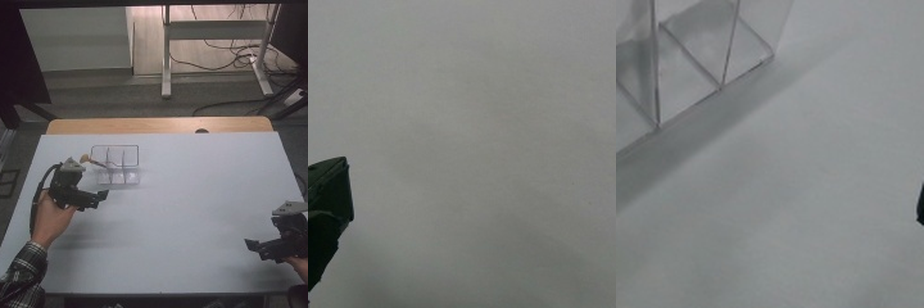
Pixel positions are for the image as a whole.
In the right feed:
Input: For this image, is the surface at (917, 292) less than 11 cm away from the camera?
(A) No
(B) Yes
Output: A
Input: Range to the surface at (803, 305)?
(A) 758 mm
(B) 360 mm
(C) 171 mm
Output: C
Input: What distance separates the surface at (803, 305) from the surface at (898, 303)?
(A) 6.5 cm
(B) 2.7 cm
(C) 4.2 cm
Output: C
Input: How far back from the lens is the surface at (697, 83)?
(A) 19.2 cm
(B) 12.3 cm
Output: A
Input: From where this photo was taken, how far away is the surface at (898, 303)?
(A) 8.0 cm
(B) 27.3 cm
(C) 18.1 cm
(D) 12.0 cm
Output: C
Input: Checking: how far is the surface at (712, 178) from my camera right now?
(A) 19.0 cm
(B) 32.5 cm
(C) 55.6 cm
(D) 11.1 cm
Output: A
